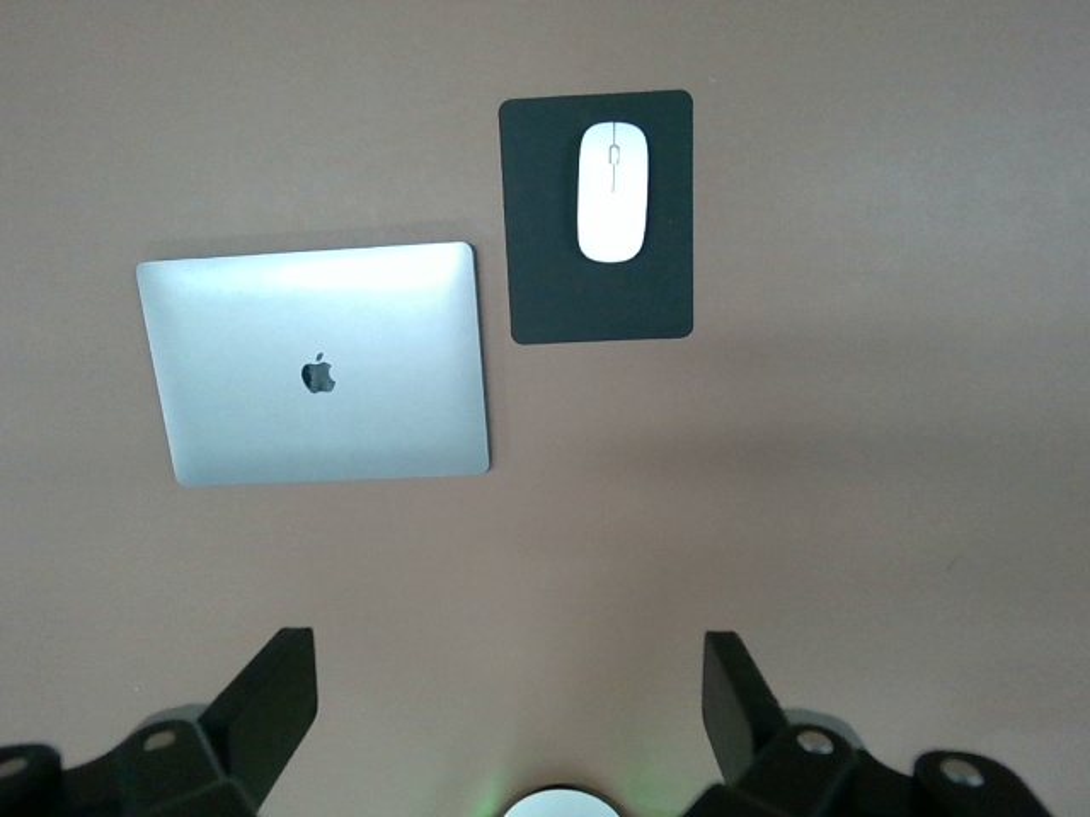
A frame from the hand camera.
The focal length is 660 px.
Q: In standard image coordinates, is the x value of the silver laptop less than half the image width?
A: Yes
Q: If a finger tracing straight across the picture must touch the silver laptop before the mouse, does it start from the right or left?
A: Left
Q: With y measured upward from the image's bottom edge, is the y of the silver laptop greater than the y of the mouse?
A: No
Q: If a camera held a short fixed distance away must tile images to capture a whole object, which of the mouse or the silver laptop would need fewer tiles?
A: The mouse
Q: Using top-left origin pixel coordinates, which of the silver laptop or the mouse has the minimum vertical coordinate?
A: The mouse
